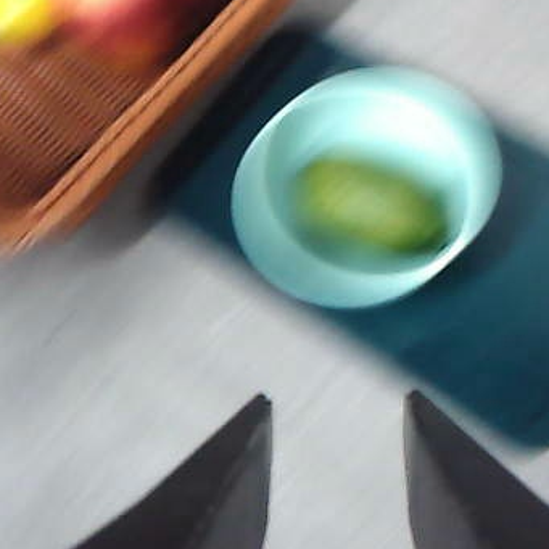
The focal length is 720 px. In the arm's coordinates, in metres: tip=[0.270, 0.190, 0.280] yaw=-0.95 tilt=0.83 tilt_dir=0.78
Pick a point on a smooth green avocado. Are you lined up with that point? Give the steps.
Smooth green avocado: at (369, 203)
Where the gripper would land if lowered straight down: (421, 530)
Offset right in the picture ≈ -0.016 m
Offset up in the picture ≈ 0.143 m
Picture right, in the arm's axes = (cos(yaw), sin(yaw)) = (cos(-0.95), sin(-0.95)) = (0.582, -0.813)
Picture up, in the arm's axes = (-sin(yaw), cos(yaw)) = (0.813, 0.582)
Move = offset right × picture right + offset up × picture up = -0.016 × (0.582, -0.813) + 0.143 × (0.813, 0.582) = (0.107, 0.096) m
Target = tip + move = (0.270, 0.190) + (0.107, 0.096) = (0.377, 0.286) m
Distance to move = √(0.107² + 0.096²) = 0.144 m
Lined up (within 0.02 m)? 0.144 ≥ 0.02, so no
